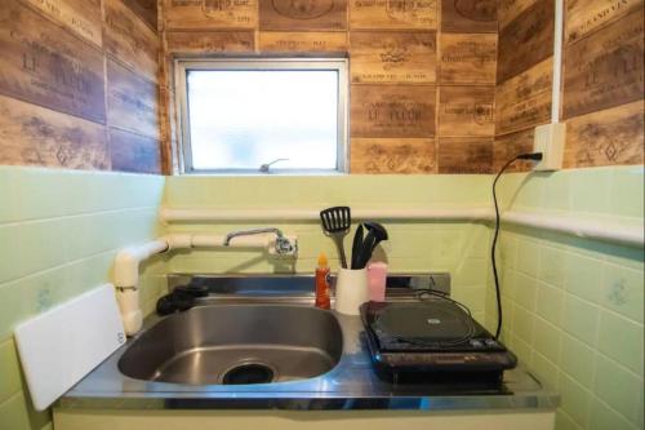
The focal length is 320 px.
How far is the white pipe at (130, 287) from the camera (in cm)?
88.0
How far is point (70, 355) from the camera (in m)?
0.680
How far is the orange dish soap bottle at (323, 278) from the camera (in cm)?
110.4
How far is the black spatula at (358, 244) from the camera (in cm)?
106.0
